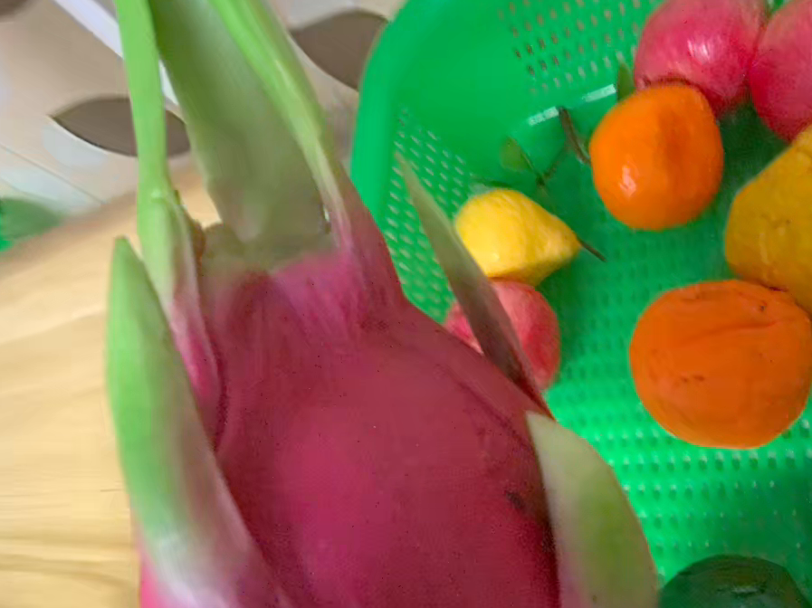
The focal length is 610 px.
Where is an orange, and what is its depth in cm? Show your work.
Pixel: (658, 137)
Opposite edges: (593, 172), (721, 144)
Apparent size = √((721 − 593)² + (172 − 144)²) = 131 px
Actual size ≈ 5.7 cm
Distance = focal length × actual size / apparent size = 610 × 5.7 / 131 = 26.5 cm
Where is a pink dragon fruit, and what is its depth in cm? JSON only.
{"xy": [399, 574], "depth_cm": 7.8}
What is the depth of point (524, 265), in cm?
30.8
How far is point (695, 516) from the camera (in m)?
0.27
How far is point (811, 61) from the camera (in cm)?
24.2
